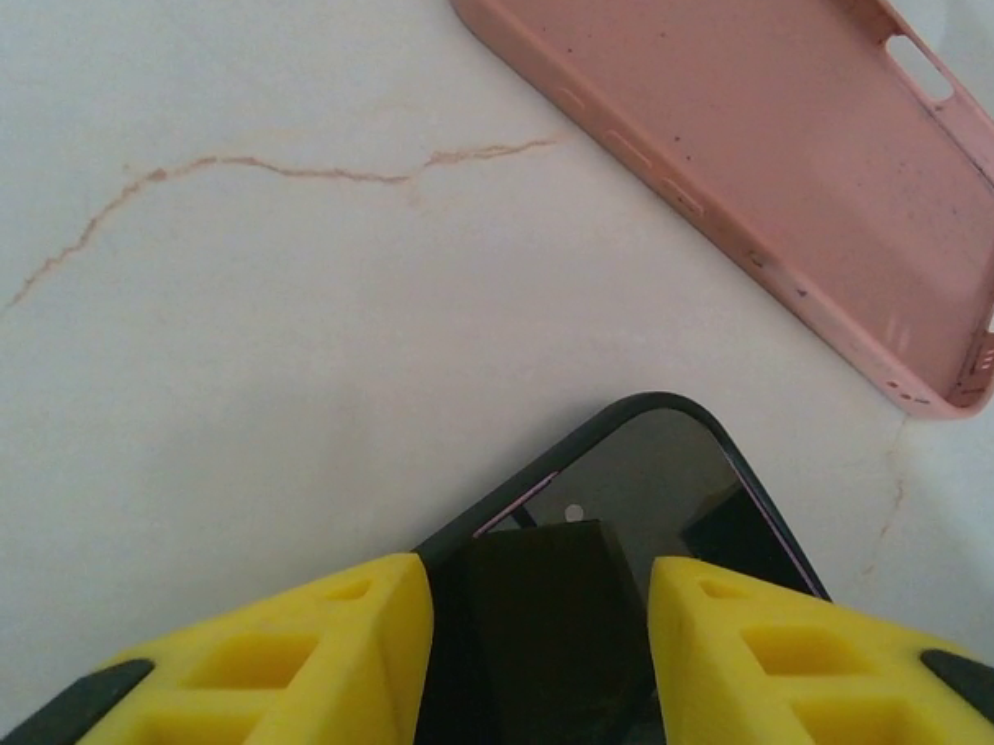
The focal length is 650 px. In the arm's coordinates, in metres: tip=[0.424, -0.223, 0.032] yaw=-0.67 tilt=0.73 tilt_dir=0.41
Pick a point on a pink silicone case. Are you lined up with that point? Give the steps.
Pink silicone case: at (786, 172)
Going straight down, the gripper lands at: (523, 585)
Gap right in the picture ≈ 0.066 m
Gap up in the picture ≈ 0.081 m
Picture right, in the arm's axes = (cos(yaw), sin(yaw)) = (cos(-0.67), sin(-0.67)) = (0.784, -0.621)
Picture up, in the arm's axes = (-sin(yaw), cos(yaw)) = (0.621, 0.784)
Move = gap right × picture right + gap up × picture up = 0.066 × (0.784, -0.621) + 0.081 × (0.621, 0.784) = (0.102, 0.023) m
Target = tip + move = (0.424, -0.223) + (0.102, 0.023) = (0.526, -0.200) m
Distance to move = √(0.102² + 0.023²) = 0.105 m
Lined up (within 0.02 m)? 0.105 ≥ 0.02, so no
